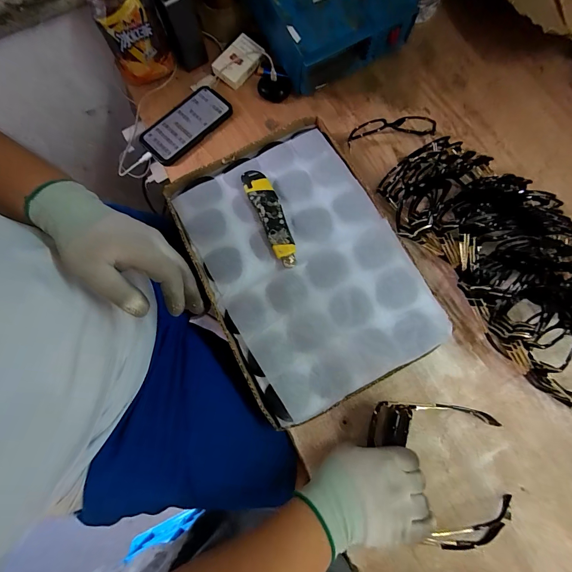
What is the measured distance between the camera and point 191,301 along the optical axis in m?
0.34

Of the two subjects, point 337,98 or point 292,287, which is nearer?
point 292,287

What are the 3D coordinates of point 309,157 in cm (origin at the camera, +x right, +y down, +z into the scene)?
(3.7, -20.8, 51.0)

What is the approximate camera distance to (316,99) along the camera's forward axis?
574 millimetres

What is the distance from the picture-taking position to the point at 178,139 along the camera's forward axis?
559mm

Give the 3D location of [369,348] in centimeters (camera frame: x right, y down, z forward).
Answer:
(10.7, 7.8, 42.5)

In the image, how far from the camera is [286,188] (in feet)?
1.64

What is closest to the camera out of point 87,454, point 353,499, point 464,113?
point 353,499

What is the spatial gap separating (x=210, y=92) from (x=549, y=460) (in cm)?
77.0

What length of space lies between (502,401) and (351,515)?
0.27 meters

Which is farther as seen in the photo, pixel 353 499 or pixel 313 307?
pixel 313 307

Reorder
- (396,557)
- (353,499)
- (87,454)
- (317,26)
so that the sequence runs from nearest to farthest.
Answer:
(353,499)
(87,454)
(396,557)
(317,26)

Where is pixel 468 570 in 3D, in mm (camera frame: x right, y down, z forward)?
(222, 343, 426)

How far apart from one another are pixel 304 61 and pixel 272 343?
0.45m

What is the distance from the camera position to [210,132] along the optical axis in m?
0.58

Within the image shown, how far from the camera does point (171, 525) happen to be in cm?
78.0

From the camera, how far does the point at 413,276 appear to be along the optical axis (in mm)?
464

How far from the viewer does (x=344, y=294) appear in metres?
0.46

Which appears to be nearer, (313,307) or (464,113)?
(313,307)

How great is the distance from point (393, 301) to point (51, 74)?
794 millimetres

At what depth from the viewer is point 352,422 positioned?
0.46 m

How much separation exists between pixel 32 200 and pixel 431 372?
51.5cm

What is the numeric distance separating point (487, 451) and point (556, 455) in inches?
3.42
